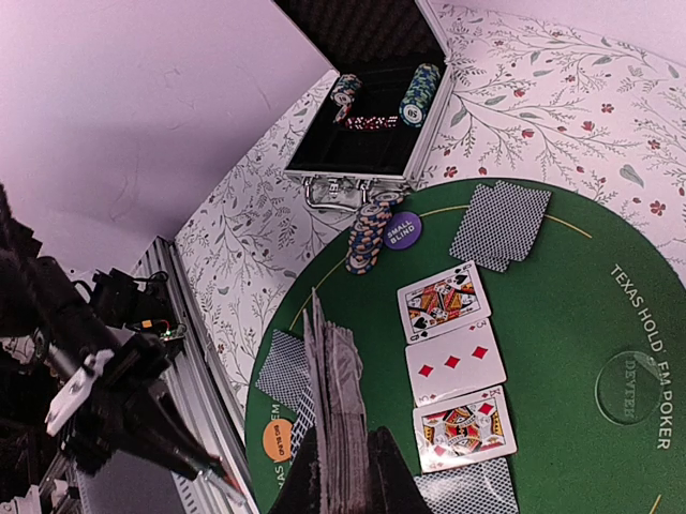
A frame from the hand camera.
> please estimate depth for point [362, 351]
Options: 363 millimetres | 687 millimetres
363 millimetres
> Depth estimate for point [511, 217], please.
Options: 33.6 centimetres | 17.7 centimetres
33.6 centimetres
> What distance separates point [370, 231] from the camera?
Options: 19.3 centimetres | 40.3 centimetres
40.3 centimetres
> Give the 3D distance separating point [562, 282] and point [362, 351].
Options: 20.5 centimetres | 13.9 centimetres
20.5 centimetres
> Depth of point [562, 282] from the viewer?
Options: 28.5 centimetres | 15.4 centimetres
28.5 centimetres
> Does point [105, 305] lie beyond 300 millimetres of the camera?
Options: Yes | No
Yes
